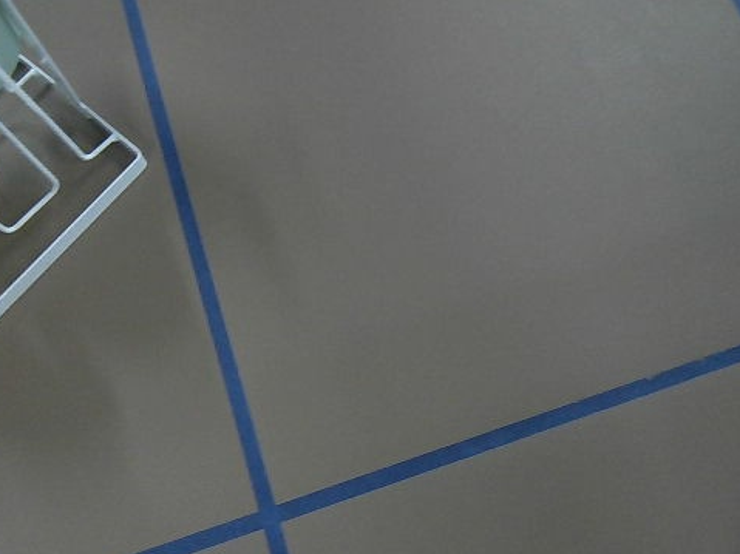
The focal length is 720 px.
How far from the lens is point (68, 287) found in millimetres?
445

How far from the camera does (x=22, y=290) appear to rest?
44.2 cm

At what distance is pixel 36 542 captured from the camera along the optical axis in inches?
15.71

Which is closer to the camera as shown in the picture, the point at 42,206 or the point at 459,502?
the point at 459,502

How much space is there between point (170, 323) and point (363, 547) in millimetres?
176

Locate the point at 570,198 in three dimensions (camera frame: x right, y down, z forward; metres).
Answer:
(0.128, -0.050, 0.463)

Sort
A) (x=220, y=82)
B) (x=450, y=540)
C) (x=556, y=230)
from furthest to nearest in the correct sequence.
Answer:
(x=220, y=82) → (x=556, y=230) → (x=450, y=540)

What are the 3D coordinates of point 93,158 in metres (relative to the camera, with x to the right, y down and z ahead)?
(-0.181, -0.078, 0.469)

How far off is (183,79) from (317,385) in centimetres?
23.0

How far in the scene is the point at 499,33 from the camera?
1.644ft

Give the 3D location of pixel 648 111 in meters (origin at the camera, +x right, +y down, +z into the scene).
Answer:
(0.183, -0.109, 0.482)

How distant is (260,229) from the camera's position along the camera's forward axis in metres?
0.457

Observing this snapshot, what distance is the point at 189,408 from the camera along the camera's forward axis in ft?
1.385

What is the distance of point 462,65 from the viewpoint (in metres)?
0.493

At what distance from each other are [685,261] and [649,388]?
84 millimetres

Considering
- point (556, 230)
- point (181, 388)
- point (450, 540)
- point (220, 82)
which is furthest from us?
point (220, 82)

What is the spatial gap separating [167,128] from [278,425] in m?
0.212

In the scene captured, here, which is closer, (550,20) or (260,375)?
(260,375)

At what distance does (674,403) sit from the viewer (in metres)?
0.422

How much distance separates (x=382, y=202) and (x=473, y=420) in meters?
0.148

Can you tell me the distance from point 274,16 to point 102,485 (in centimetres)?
33.0

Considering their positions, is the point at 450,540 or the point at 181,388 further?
the point at 181,388

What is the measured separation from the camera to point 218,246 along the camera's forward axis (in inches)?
17.86
